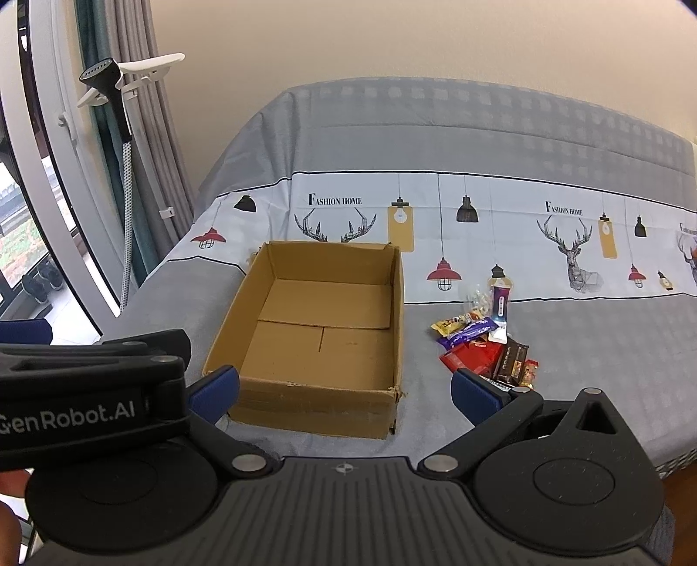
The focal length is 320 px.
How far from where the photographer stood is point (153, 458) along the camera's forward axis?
53 mm

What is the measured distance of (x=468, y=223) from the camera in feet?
2.370

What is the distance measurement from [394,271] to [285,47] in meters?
0.768

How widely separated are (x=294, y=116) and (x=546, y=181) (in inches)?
26.90

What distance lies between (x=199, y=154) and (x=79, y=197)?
49.5cm

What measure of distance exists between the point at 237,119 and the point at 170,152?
0.287 meters

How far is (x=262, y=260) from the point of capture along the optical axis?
65.0cm

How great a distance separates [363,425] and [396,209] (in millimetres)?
490

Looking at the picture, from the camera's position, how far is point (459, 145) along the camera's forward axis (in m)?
0.713

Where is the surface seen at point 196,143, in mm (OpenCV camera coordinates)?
(-559, -558, 1014)

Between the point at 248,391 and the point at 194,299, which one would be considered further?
the point at 194,299

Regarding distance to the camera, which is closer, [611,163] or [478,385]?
[478,385]

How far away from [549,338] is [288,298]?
562mm

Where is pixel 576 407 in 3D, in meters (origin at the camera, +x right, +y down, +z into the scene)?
(0.065, 0.032, 0.072)

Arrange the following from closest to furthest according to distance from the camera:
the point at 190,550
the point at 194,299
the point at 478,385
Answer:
the point at 190,550, the point at 478,385, the point at 194,299

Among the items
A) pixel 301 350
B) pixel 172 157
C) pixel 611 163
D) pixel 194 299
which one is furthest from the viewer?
pixel 172 157

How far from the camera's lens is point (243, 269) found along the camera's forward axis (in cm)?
63.0

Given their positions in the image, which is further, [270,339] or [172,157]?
[172,157]

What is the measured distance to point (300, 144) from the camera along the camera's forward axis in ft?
2.465

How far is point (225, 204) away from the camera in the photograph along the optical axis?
74.8 centimetres

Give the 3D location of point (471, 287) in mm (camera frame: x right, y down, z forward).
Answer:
(281, -18, 709)

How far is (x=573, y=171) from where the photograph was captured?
0.687m

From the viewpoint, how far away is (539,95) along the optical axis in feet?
2.127
